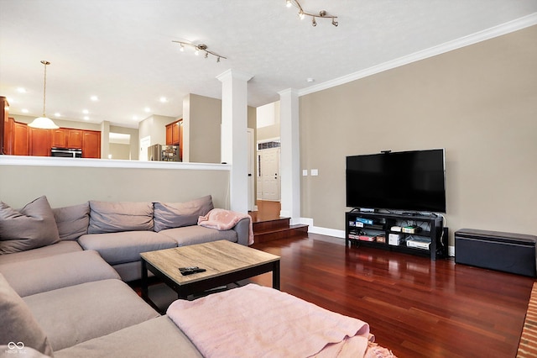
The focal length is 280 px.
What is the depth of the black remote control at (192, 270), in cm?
193.1
